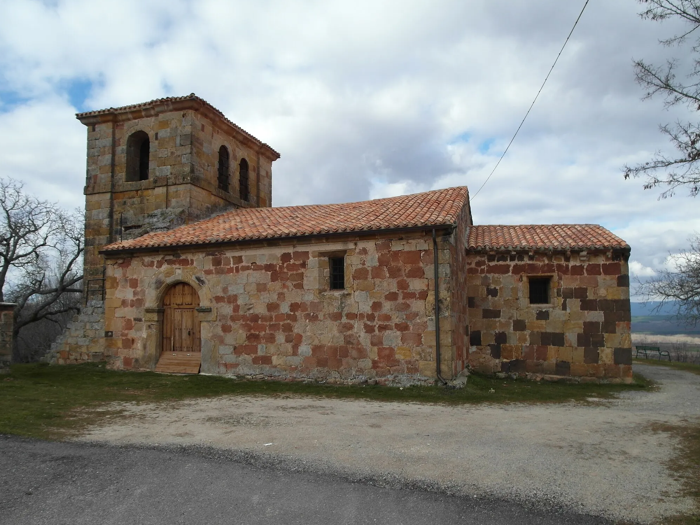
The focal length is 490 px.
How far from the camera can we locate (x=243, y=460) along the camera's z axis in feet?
17.0

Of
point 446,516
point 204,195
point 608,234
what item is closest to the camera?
point 446,516

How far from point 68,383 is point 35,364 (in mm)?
3784

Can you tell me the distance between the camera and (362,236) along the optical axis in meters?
10.8

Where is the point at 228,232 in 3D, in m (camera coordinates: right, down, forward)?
(-3.06, -0.76, 12.38)

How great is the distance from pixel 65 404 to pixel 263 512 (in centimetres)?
582

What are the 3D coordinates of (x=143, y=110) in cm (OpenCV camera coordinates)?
(-663, -489, 1581)

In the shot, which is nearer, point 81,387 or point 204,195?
point 81,387

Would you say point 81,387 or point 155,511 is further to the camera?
point 81,387

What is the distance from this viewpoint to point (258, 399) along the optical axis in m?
9.00

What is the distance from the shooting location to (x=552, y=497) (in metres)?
4.24

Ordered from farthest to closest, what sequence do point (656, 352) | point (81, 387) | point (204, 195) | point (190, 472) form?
point (656, 352) > point (204, 195) > point (81, 387) > point (190, 472)

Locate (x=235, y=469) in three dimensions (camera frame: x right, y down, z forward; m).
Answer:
(-1.15, 2.07, 4.91)

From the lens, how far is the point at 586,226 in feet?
44.4

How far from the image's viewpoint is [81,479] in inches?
181

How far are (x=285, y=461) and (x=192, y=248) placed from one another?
8.18 metres

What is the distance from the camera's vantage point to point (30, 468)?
4.85 meters

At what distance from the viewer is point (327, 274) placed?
11145mm

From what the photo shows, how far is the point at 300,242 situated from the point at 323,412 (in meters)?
4.55

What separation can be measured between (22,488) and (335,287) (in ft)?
24.5

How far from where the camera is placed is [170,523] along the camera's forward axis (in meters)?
3.78

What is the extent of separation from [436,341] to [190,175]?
370 inches

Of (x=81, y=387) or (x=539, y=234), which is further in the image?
(x=539, y=234)
